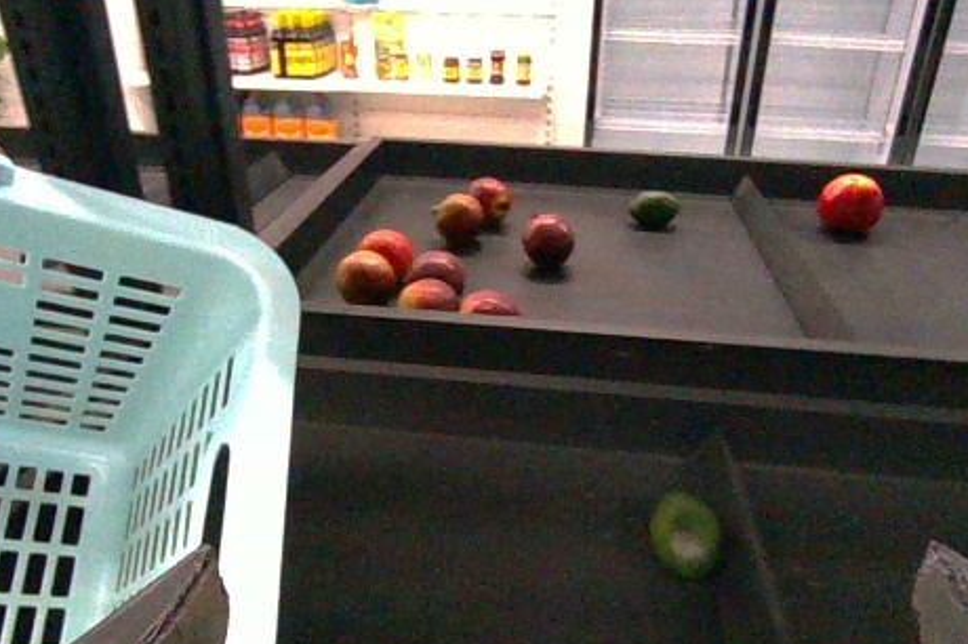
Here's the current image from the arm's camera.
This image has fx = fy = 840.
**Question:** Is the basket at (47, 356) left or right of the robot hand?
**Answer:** left

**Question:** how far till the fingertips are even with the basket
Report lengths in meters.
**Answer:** ~0.271 meters

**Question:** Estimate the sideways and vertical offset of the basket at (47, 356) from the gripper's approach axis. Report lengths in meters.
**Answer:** 0.215 meters to the left and 0.121 meters down

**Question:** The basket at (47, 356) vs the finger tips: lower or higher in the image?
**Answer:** higher

